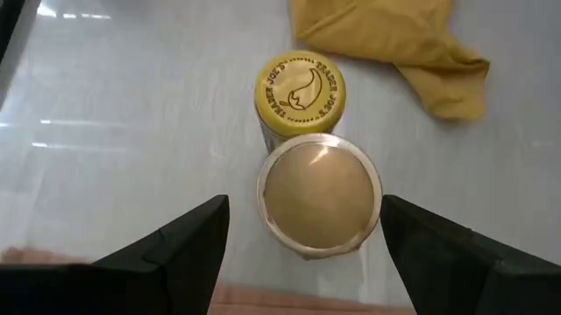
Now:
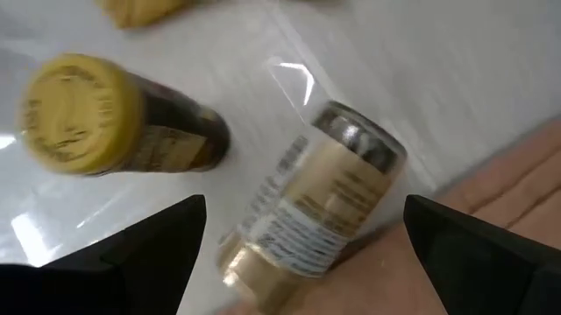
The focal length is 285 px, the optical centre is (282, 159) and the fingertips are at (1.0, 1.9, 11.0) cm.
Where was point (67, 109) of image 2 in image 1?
[301, 85]
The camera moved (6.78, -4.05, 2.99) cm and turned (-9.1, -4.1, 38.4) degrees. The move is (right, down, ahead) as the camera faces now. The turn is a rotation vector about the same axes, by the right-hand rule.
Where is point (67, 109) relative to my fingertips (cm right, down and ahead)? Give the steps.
In image 1: (301, 85)
Lens distortion: small
Without the rotation = (301, 85) rotated by (9.1, 4.1, -38.4) degrees = (253, 35)
Shift in x = 253 - 67 = 186 px
Pixels from centre = 253 - 282 = -29 px
Depth = (focal length * move right - pixels from centre * move ahead) / shift = (285 * 6.78 - (-29) * 2.99) / 186 = (1932.3 - (-86.71)) / 186 = 2019.01 / 186 = 10.9 cm
Right of the camera ≈ -8.4 cm
Down from the camera ≈ -2.0 cm
Offset = (right, down, depth) - fingertips = (-8.4, -2.0, 10.9) - (1.0, 1.9, 11.0) = (-9.4, -3.9, -0.1) cm
Would the fingertips close on that exact spot? no
